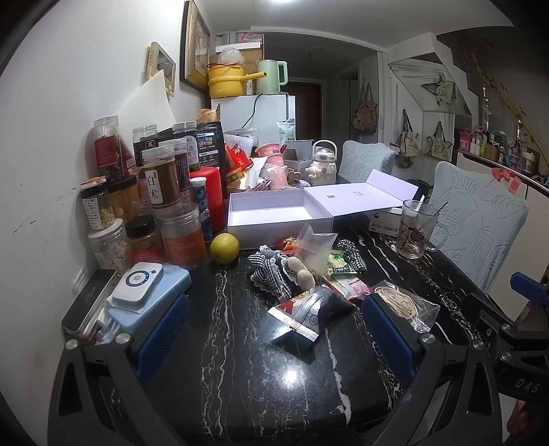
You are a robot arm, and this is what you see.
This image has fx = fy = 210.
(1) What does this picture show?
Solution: It shows a cluttered dark marble-patterned table with jars, an open box, packets and a glass jug, with chairs and a kitchen area behind it and gripper parts at the edges.
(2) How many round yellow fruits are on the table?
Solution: There is one round yellow fruit on the table.
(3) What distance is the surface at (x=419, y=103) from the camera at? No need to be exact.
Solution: 166 cm.
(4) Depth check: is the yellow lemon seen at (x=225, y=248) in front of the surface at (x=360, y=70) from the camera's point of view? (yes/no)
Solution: Yes.
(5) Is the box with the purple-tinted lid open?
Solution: Yes, it's open.
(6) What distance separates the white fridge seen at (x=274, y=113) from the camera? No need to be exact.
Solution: 113 cm.
